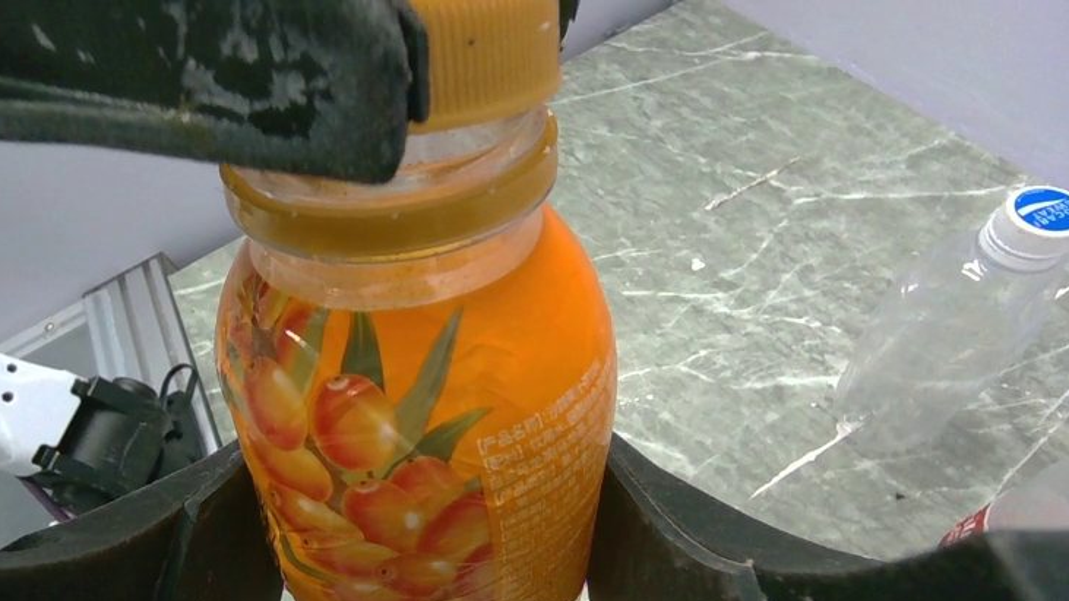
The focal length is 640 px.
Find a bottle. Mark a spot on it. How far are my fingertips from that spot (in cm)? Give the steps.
Where the fingertips would meet: at (438, 428), depth ≈ 14.9 cm
Bottle: at (414, 342), depth ≈ 7.2 cm
Forward = object depth - fingertip depth = 7.2 - 14.9 = -7.7 cm
Right of the fingertips ≈ 0.0 cm
Down from the fingertips ≈ -1.9 cm
Distance = √(forward² + right² + down²) = √((-7.7)² + 0.0² + (-1.9)²) = 7.9 cm
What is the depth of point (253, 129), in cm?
5.2
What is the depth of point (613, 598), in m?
0.107
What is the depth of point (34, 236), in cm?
61.9
